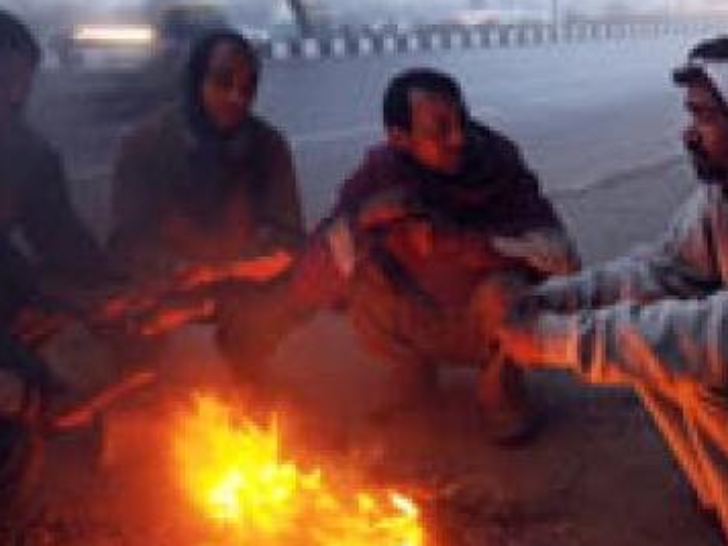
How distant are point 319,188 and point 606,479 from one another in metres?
6.10

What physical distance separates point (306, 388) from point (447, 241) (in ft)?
3.78

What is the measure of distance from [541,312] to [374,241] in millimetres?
950

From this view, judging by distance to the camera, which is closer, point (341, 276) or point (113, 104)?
point (341, 276)

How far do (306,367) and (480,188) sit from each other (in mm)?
1533

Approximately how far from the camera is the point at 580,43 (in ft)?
113

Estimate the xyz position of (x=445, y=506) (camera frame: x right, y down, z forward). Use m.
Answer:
(0.27, 0.78, 3.49)

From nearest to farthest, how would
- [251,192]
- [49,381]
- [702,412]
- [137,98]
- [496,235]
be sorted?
[702,412], [49,381], [496,235], [251,192], [137,98]

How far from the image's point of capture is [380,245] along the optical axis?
402 centimetres

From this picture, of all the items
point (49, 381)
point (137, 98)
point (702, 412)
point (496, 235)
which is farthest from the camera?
point (137, 98)

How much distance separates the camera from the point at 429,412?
168 inches

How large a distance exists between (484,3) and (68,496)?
5124 centimetres

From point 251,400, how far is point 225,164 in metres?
1.03

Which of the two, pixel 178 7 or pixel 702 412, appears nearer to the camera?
pixel 702 412

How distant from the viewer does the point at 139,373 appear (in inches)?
138

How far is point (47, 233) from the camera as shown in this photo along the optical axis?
4402mm

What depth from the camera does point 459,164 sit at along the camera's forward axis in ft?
12.5

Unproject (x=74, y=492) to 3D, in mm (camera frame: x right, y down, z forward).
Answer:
(-1011, 764, 3604)

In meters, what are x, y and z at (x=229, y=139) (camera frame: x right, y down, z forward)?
(-0.59, -0.58, 4.45)

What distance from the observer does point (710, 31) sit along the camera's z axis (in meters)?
45.6

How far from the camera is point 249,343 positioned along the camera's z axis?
4.30 meters

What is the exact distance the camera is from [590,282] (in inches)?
133
